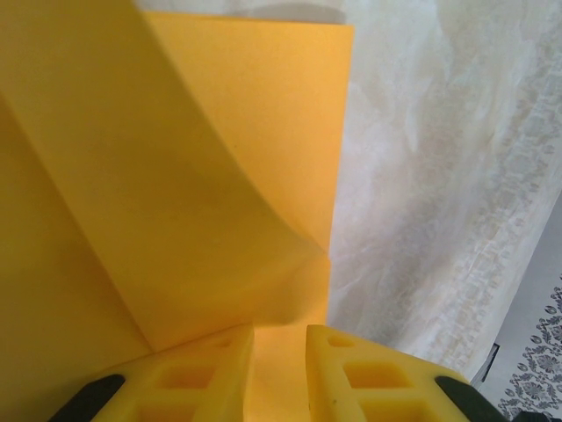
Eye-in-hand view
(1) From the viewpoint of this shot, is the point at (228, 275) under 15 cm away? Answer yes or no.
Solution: Yes.
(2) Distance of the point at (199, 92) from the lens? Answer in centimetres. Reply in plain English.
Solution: 5.7 cm from the camera.
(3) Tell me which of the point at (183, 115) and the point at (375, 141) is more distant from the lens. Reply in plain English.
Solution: Probably the point at (375, 141).
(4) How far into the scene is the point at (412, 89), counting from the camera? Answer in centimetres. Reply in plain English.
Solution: I'd say 10.7 cm.
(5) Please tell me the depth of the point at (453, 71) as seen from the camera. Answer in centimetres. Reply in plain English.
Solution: It's roughly 12.2 cm from the lens.
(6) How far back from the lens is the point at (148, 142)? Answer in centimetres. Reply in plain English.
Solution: Close to 5.4 cm.
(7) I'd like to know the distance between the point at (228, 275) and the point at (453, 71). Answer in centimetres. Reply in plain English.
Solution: My estimate is 10.8 cm.
